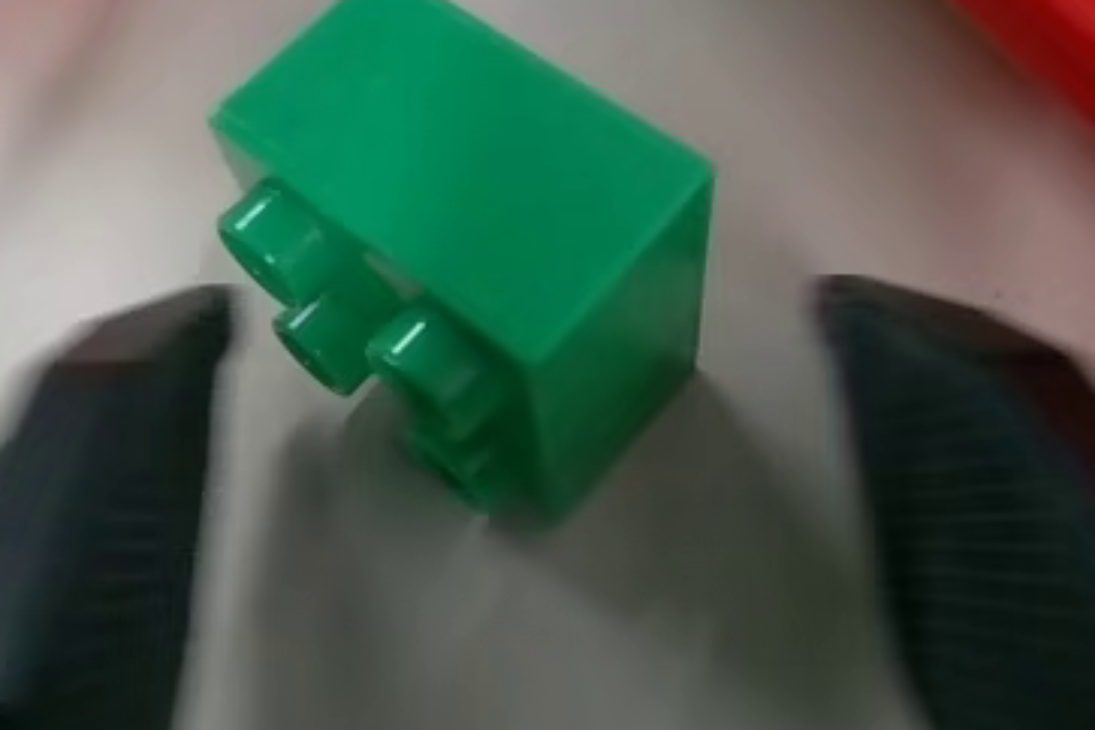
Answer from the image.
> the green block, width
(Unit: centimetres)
~4.3 cm.
